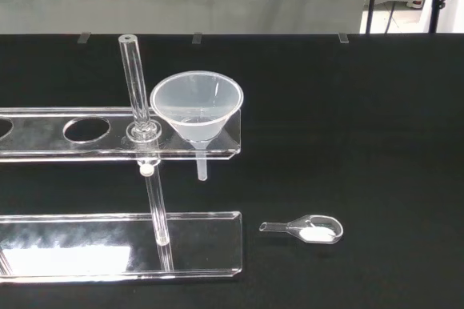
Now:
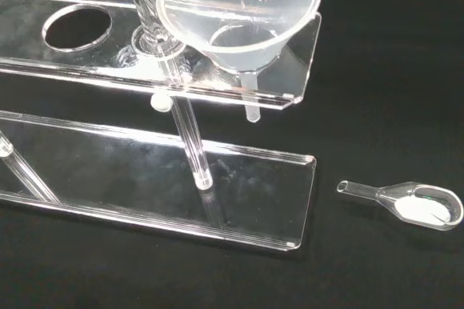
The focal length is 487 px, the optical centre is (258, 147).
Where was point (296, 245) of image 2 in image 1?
[239, 269]
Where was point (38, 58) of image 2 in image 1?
[66, 148]
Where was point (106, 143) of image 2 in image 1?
[78, 227]
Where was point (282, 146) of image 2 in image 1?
[215, 210]
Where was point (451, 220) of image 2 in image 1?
[337, 234]
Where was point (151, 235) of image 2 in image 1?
[129, 284]
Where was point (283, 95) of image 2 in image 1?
[228, 150]
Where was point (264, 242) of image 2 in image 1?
[215, 273]
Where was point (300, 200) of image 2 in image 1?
[235, 241]
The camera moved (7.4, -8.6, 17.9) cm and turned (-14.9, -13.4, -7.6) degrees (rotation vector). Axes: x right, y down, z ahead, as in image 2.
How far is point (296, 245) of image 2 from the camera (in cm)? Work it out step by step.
Same point in image 1: (239, 269)
Lens distortion: small
Without the rotation = (239, 269) rotated by (14.9, 13.4, 7.6) degrees = (346, 145)
Shift in y = 145 - 245 = -100 px
Pixels from centre = 145 - 147 = -2 px
Depth = (focal length · move down - pixels from centre · move ahead) / shift = (487 · (-8.6) - (-2) · 17.9) / (-100) = (-4188.2 - (-35.8)) / (-100) = -4152.4 / (-100) = 41.5 cm
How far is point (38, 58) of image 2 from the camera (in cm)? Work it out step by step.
Same point in image 1: (66, 148)
Lens distortion: small
Without the rotation = (66, 148) rotated by (14.9, 13.4, 7.6) degrees = (194, 4)
Shift in x = 194 - 38 = 156 px
Pixels from centre = 194 - 258 = -64 px
Depth = (focal length · move right - pixels from centre · move ahead) / shift = (487 · 7.4 - (-64) · 17.9) / 156 = (3603.8 - (-1145.6)) / 156 = 4749.4 / 156 = 30.4 cm
